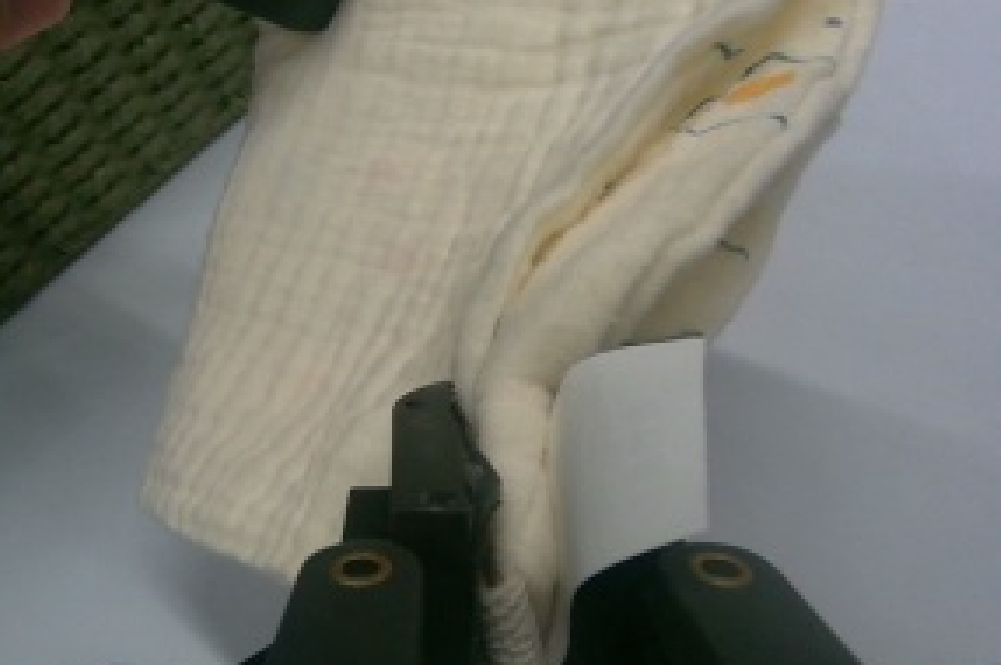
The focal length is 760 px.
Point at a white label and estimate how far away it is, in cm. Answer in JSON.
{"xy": [631, 456], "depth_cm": 7.9}
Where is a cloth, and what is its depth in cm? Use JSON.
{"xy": [386, 208], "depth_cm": 15.0}
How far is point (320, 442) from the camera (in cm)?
13.3
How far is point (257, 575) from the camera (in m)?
0.219
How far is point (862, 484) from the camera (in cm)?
18.9
